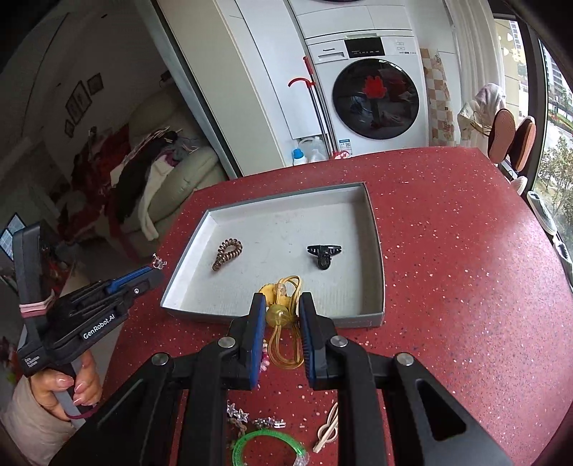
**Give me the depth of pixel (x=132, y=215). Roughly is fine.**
103 centimeters

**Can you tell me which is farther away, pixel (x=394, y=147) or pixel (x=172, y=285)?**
pixel (x=394, y=147)

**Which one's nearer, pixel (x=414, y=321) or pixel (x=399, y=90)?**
pixel (x=414, y=321)

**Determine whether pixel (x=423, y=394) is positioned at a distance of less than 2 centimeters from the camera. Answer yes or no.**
no

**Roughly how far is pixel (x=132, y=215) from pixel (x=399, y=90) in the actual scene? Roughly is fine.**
162 centimeters

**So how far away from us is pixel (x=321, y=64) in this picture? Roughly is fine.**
85 centimeters

